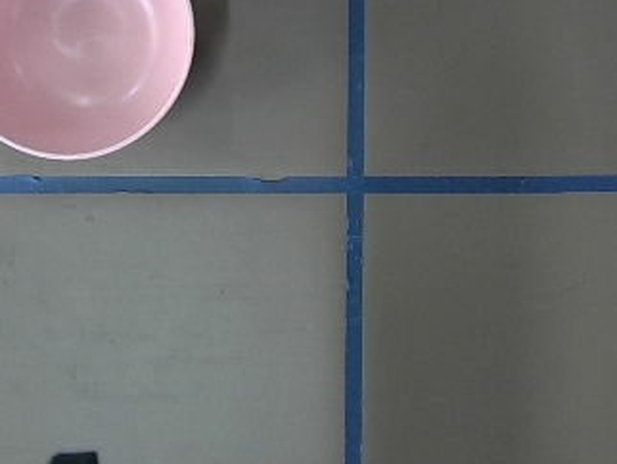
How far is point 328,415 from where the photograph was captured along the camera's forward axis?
543mm

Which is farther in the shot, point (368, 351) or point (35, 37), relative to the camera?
point (368, 351)

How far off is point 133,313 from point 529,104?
26.5 cm

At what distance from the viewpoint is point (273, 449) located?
1.794 ft

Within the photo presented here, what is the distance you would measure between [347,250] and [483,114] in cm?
11.3

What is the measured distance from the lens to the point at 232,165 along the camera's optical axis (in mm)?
521

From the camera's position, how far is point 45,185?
0.522 metres

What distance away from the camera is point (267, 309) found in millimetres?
534

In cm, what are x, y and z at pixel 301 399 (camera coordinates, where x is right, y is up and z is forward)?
(-0.4, -10.0, 54.2)

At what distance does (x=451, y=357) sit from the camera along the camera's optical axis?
0.538m

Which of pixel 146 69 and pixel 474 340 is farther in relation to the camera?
pixel 474 340

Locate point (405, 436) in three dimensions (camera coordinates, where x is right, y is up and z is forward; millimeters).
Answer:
(58, -121, 545)

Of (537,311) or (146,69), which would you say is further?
(537,311)

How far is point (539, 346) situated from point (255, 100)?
8.75 inches

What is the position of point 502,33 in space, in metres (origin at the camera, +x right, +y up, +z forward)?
(0.113, 0.115, 0.508)

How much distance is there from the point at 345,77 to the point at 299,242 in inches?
3.98

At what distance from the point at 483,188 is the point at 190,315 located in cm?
18.9

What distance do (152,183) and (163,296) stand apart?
0.068 metres

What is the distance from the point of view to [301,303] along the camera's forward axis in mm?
533

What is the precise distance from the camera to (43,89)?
1.647 ft

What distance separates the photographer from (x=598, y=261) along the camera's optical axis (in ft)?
1.735
